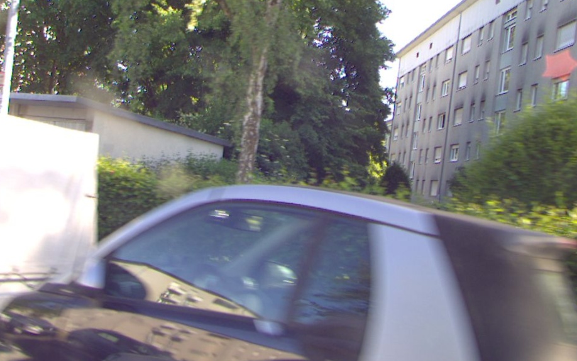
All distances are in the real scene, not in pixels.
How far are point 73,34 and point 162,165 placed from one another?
14286mm

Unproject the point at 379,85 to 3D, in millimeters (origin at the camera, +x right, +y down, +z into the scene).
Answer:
(4601, -4712, 32530)

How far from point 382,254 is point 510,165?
18.3 feet

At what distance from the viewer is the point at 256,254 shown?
3519mm

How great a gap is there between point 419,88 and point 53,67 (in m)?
37.8

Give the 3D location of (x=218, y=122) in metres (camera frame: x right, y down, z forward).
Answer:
(-2.47, -1.92, 21.40)

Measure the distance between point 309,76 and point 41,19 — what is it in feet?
42.6

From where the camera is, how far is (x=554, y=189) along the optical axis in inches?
262

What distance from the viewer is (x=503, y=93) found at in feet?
135

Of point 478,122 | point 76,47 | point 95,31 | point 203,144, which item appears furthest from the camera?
point 478,122

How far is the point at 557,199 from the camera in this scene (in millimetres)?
6608

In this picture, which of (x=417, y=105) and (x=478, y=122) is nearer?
(x=478, y=122)

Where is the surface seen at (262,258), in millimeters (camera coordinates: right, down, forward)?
(-150, 418, 3454)

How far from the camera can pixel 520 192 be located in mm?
6823

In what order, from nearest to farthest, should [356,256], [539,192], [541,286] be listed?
[541,286], [356,256], [539,192]

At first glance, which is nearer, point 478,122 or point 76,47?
point 76,47

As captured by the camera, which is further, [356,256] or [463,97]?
[463,97]

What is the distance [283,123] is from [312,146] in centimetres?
173

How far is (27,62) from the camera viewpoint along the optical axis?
103 feet

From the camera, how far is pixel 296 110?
2511 centimetres

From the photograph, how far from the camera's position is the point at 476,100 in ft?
147

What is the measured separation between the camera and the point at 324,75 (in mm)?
28214

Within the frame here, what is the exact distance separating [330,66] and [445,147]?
2207 centimetres
